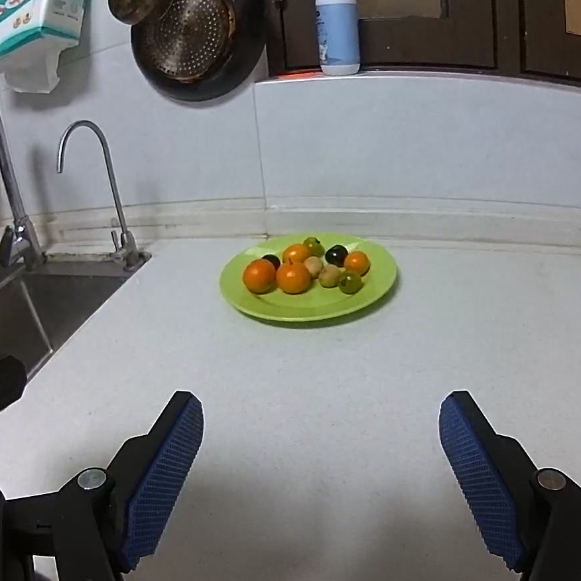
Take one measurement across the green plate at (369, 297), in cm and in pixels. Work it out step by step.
True size ≈ 22.0 cm
Opposite edges: (219, 281), (398, 276)
Size in the image = √((398 - 219)² + (281 - 276)²) = 179 px
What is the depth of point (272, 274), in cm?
48.8
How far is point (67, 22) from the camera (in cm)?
46.2
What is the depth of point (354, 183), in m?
0.607
